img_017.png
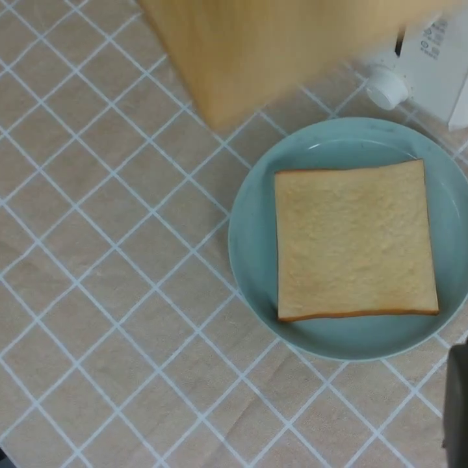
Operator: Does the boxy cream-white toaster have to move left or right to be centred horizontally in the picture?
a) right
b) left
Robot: b)
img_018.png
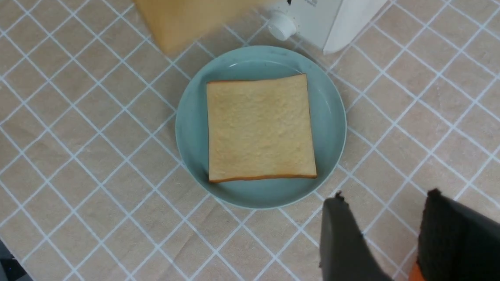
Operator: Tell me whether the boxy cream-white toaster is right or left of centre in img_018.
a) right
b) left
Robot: a)
